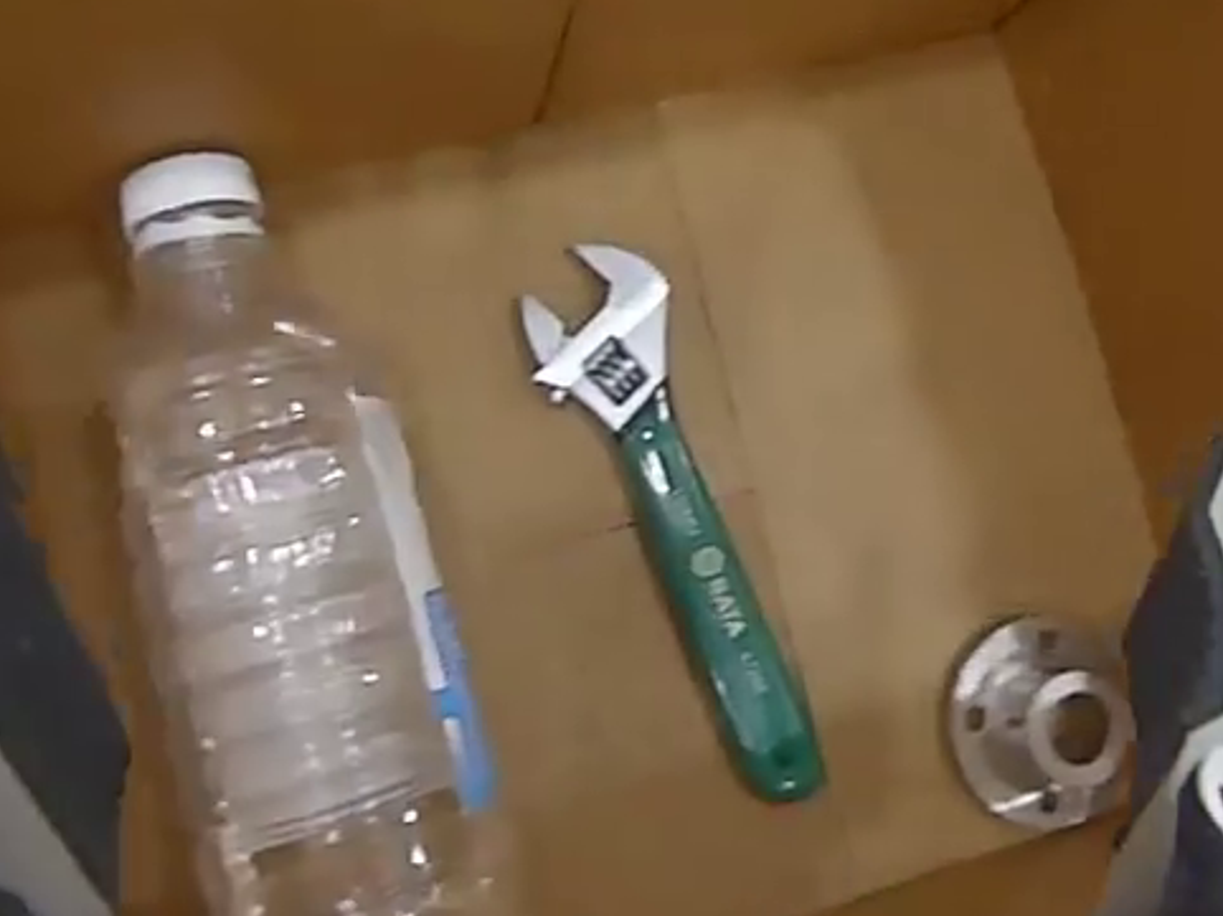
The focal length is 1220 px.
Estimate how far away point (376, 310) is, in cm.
31.4
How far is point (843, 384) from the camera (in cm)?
33.3
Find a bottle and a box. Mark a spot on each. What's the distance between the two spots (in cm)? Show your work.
Bottle: pixel (310, 660), depth ≈ 24.8 cm
Box: pixel (797, 100), depth ≈ 34.0 cm
Gap in the image plane ≈ 17.8 cm
Depth gap = 34.0 - 24.8 = 9.2 cm
Straight-line distance = sqrt(gap in the image plane^2 + depth gap^2) = sqrt(17.8^2 + 9.2^2) = 20.0 cm
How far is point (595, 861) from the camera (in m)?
0.30
